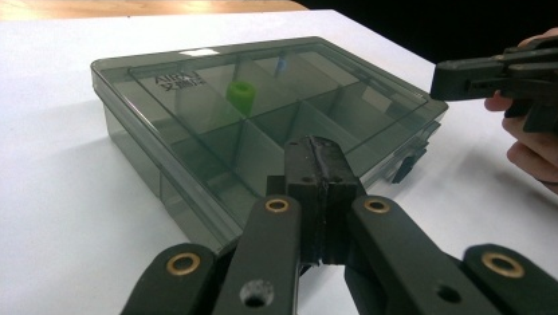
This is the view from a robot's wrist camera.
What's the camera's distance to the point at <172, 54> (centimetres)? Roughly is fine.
It's about 18 centimetres away.
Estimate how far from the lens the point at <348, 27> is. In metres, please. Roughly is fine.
The depth is 0.49 metres.
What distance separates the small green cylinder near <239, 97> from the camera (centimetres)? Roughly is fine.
About 18 centimetres.
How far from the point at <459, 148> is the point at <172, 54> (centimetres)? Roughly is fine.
Roughly 27 centimetres in a straight line.
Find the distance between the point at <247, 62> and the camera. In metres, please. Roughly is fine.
Approximately 0.21 metres.
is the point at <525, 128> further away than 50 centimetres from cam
No
